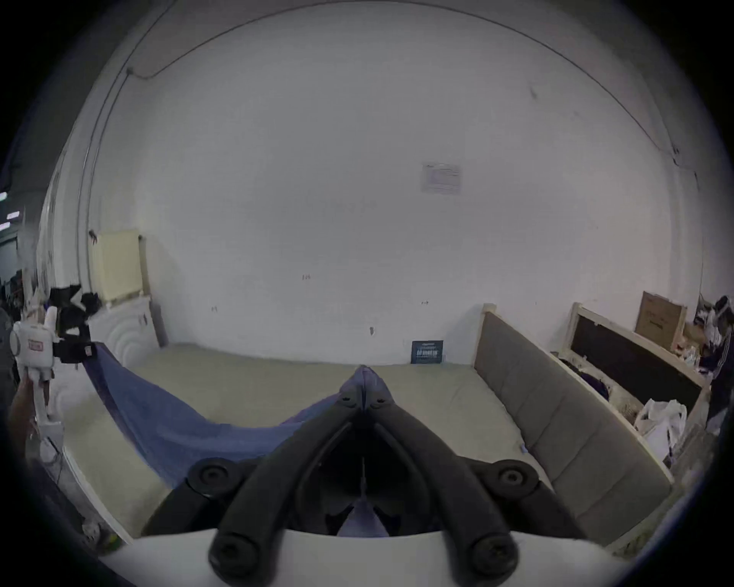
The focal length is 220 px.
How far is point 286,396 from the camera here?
0.865 metres

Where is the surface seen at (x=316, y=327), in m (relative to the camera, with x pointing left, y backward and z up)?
(0.268, -1.129, -0.177)

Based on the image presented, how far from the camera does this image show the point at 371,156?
95.7cm

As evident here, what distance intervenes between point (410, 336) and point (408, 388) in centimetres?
28.5

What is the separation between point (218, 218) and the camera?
1.006 meters

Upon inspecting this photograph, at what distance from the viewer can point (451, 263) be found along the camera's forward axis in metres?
1.069

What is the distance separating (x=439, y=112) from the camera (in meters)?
0.892

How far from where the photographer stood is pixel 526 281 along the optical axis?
1.089 m

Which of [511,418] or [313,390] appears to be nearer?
[511,418]

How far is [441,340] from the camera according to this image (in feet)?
3.781

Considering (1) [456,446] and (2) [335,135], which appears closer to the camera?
(1) [456,446]

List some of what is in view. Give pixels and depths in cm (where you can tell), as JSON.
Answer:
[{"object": "grey padded headboard", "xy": [556, 421]}, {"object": "small dark sign", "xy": [427, 352], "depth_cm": 116.6}]

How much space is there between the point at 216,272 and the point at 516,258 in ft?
5.746

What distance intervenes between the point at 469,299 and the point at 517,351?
1.533 feet

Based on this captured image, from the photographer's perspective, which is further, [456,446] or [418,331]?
[418,331]

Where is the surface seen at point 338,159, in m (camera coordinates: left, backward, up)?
(0.146, -0.958, 0.681)

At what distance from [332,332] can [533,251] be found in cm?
128.5

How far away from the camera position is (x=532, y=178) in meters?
0.963
